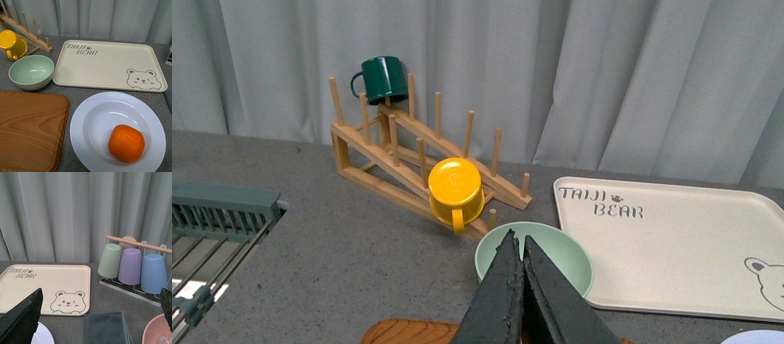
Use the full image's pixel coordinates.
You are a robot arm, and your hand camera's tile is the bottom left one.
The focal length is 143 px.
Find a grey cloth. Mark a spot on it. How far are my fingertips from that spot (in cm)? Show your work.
Where the fingertips would meet: pixel (97, 291), depth ≈ 10.0 cm
Grey cloth: pixel (105, 327), depth ≈ 38.9 cm
Ahead = object depth − fingertip depth = 38.9 − 10.0 = 28.9 cm
Right of the fingertips ≈ 4.5 cm
Down from the fingertips ≈ 16.4 cm
Straight-line distance = √(ahead² + right² + down²) = √(28.9² + 4.5² + 16.4²) = 33.5 cm
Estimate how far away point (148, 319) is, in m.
0.42
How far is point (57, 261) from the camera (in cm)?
72.9
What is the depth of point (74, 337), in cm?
37.7
